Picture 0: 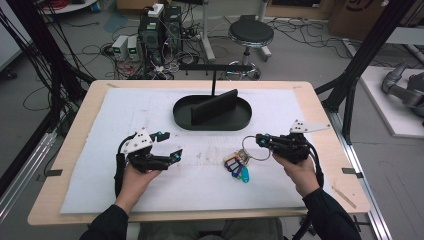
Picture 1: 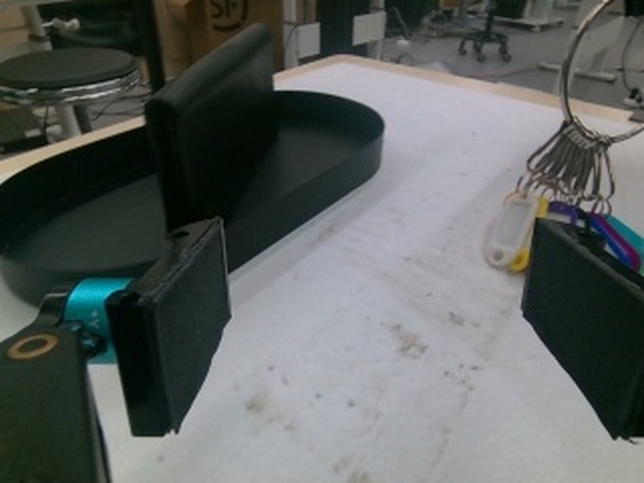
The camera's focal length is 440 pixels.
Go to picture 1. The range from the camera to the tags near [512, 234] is 26.8 cm.
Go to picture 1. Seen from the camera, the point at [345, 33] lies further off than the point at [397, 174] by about 99.6 cm.
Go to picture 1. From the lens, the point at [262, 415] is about 17.7 cm away.
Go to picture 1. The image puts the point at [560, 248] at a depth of 9.0 cm.
